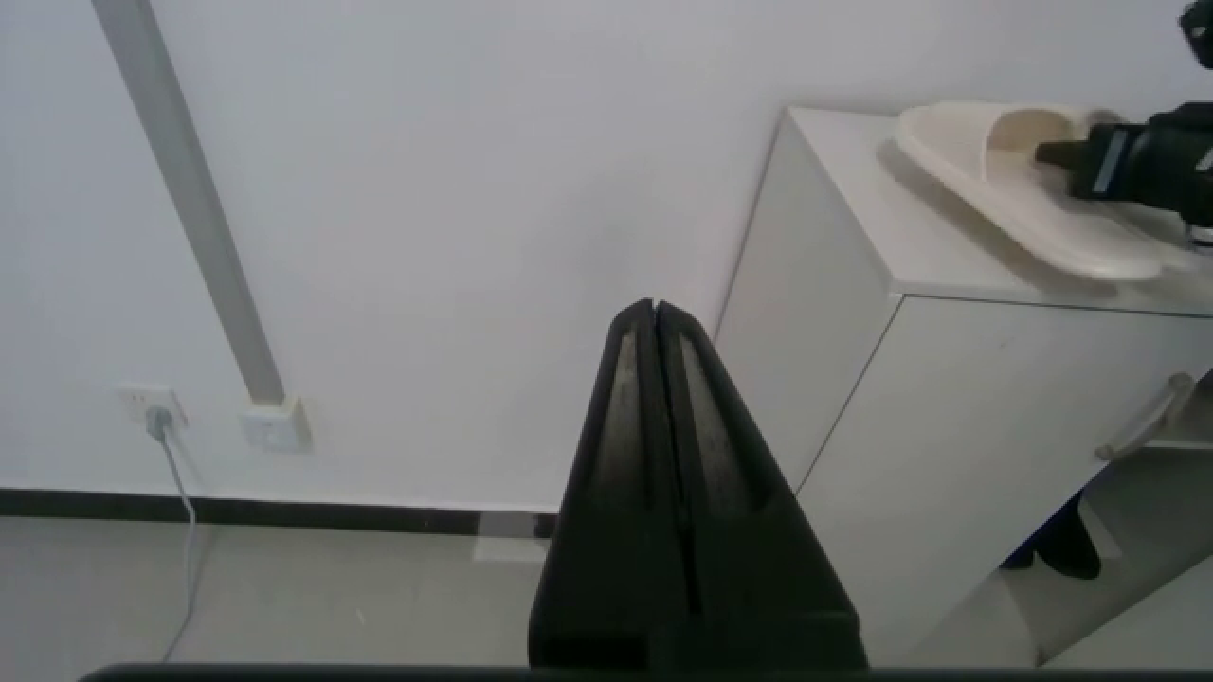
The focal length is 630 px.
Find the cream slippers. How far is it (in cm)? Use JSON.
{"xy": [1003, 161], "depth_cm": 36.2}
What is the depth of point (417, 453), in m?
0.771
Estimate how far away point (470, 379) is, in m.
0.686
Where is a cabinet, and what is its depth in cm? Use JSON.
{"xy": [855, 341], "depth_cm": 35.1}
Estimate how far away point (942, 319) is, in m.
0.318
